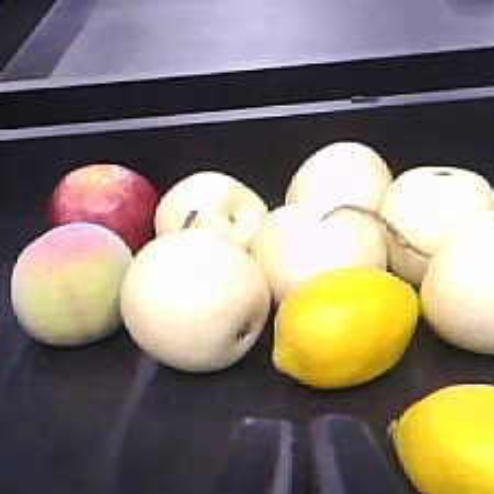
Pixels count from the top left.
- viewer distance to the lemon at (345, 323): 58.7 centimetres.
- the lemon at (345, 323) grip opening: 7.8 centimetres.
